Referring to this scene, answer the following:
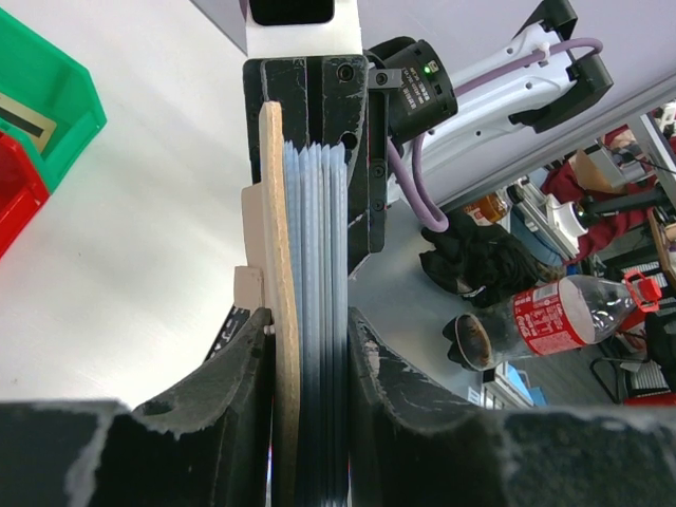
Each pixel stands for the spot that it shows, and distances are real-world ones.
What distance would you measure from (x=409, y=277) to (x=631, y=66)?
483mm

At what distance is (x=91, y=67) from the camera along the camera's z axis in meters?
0.548

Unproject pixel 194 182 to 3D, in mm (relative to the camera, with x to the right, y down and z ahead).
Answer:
(-189, -94, 592)

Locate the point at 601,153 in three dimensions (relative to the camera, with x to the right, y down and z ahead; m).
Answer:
(0.538, -0.205, 0.958)

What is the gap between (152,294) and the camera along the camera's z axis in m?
0.492

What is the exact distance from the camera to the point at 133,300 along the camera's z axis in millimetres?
474

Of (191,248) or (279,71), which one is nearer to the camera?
(279,71)

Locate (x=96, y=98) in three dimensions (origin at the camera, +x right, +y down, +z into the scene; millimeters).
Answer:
(-257, -165, 471)

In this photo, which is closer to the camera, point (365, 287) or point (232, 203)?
point (232, 203)

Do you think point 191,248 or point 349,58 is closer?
point 349,58

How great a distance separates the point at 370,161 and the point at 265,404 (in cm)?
17.4

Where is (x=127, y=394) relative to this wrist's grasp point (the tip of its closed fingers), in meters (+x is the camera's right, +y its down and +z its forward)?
(-0.197, 0.119, 0.285)

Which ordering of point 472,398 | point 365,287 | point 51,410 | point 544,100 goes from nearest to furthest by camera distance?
point 51,410 → point 544,100 → point 365,287 → point 472,398

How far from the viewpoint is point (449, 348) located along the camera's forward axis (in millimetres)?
848

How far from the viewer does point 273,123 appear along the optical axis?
0.120 metres

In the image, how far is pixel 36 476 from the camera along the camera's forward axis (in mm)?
30

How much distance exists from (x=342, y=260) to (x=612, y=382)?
464.3 cm

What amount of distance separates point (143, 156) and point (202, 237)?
122 mm

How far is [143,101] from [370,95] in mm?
450

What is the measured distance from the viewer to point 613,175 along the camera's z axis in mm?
985

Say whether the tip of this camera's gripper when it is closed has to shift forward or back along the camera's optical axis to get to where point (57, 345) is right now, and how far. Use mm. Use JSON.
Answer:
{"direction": "forward", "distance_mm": 258}

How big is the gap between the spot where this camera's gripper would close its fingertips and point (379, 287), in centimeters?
63.2

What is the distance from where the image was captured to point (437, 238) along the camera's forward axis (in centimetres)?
90.9

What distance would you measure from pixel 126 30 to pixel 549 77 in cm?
54.0

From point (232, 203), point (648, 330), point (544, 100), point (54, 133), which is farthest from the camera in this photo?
point (648, 330)

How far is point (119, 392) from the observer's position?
1.411 ft

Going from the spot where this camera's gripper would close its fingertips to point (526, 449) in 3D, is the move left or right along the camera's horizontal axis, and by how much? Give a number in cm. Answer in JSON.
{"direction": "right", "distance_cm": 2.3}
